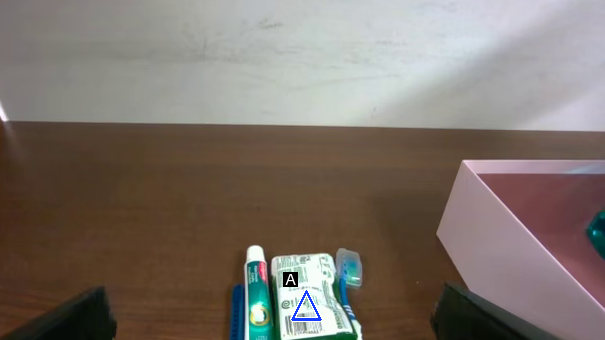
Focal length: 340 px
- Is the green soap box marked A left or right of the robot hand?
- Right.
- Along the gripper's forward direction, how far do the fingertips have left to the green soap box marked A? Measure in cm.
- 11.5 cm.
